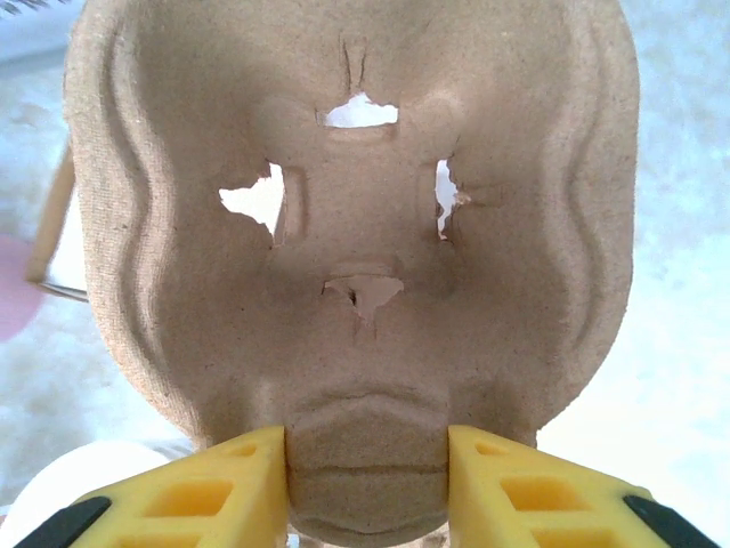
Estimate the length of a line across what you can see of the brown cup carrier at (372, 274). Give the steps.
Actual span: about 10.2 cm
Opposite edges: (87, 274), (631, 274)
Span in pixels = 631 - 87 = 544 px
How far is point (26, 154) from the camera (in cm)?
47.4
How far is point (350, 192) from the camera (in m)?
0.119
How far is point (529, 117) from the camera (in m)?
0.089
